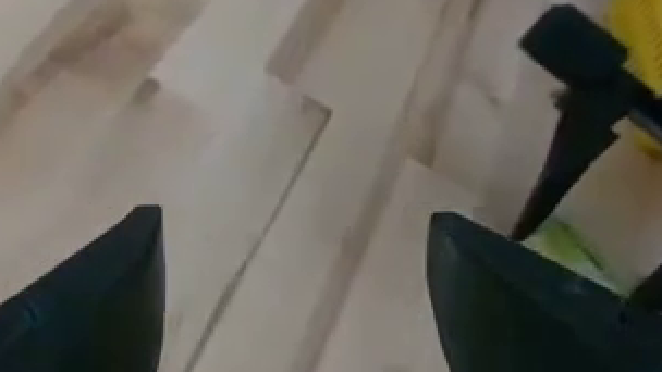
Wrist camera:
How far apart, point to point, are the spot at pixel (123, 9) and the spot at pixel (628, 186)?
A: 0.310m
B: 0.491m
A
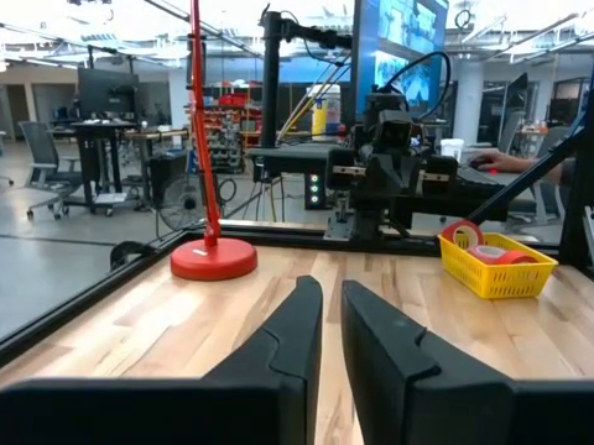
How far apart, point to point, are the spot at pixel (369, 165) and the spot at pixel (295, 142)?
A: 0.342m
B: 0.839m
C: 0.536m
B
